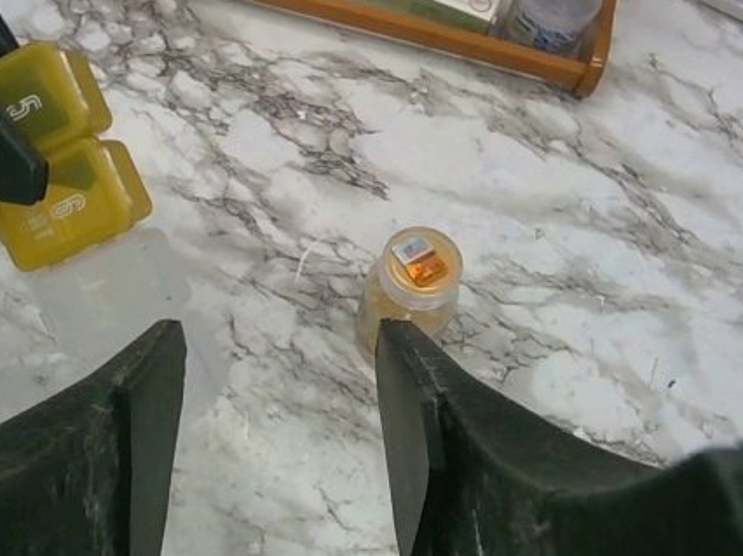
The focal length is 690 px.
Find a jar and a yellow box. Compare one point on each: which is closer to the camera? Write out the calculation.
Jar: at (415, 278), depth ≈ 32.9 cm
Yellow box: at (42, 86), depth ≈ 19.0 cm
Compare the depths: 19.0 < 32.9
Closer to the camera: yellow box
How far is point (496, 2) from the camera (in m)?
0.504
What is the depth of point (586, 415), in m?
0.398
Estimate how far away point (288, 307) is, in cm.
42.3
